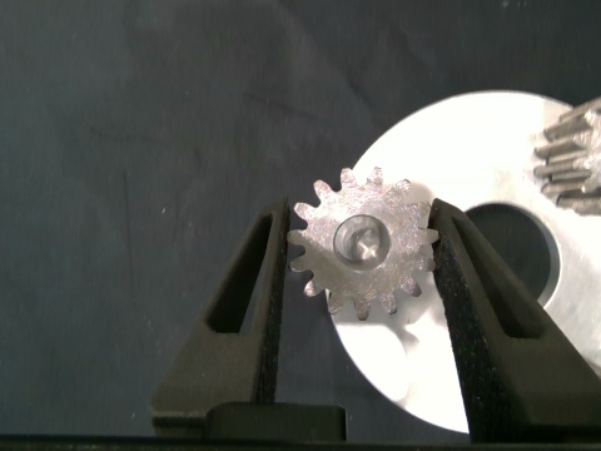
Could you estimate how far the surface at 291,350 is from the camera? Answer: 174 millimeters
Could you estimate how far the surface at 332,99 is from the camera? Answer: 170 millimeters
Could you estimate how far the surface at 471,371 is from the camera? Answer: 84 millimeters
